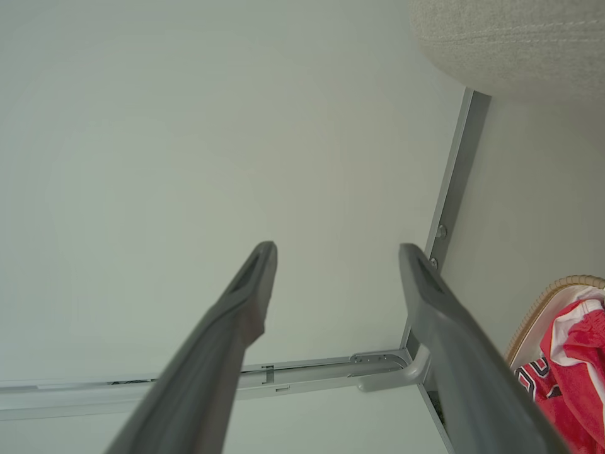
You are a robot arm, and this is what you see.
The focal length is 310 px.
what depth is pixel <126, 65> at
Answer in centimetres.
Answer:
Its depth is about 53.4cm.
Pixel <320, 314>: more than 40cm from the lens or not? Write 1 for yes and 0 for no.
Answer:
1
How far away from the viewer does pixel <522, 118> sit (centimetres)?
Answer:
It's about 54.1cm away.
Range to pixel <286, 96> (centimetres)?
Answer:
Roughly 58.2cm from the viewpoint.
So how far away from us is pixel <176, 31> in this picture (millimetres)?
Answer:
The camera is 521mm from pixel <176, 31>.
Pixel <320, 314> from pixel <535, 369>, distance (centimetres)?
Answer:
Close to 53.2cm.
